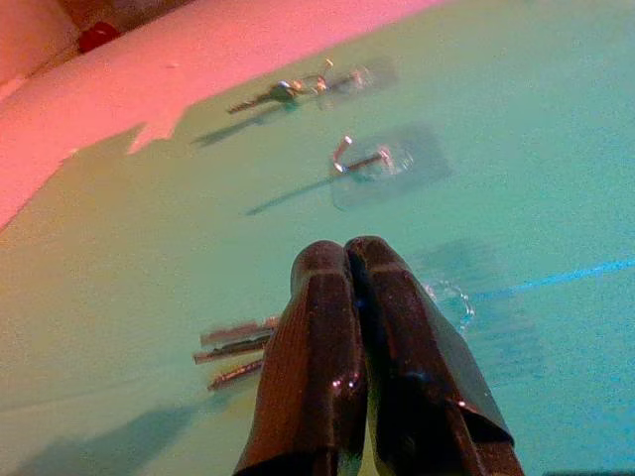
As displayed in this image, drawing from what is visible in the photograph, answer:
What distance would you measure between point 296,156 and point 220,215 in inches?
2.19

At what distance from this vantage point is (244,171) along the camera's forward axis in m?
0.248

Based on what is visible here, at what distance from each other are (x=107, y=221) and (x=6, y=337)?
0.295 feet

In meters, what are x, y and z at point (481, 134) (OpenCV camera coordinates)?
(0.076, -0.046, 0.185)

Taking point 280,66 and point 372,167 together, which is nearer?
point 372,167

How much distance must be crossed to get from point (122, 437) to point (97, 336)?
63mm

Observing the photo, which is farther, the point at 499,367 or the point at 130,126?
the point at 130,126

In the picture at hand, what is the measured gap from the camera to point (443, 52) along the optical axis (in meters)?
0.258

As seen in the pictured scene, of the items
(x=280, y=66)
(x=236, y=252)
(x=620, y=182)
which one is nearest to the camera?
(x=620, y=182)

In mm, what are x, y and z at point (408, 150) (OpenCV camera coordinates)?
(45, -41, 197)

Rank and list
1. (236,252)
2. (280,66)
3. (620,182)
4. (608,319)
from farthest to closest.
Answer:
(280,66), (236,252), (620,182), (608,319)

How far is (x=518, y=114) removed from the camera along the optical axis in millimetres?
185

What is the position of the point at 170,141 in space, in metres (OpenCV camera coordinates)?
(-0.124, -0.078, 0.336)

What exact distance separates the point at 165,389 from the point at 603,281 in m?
0.153

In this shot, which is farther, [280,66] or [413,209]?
[280,66]

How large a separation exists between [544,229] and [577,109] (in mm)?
73

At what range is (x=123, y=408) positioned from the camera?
15.4cm

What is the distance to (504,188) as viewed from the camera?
0.156 meters

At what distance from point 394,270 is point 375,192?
0.360 feet

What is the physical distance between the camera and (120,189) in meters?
0.307

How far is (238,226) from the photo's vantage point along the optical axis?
208 mm

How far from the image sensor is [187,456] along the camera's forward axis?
0.424 feet

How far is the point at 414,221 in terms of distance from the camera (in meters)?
0.163
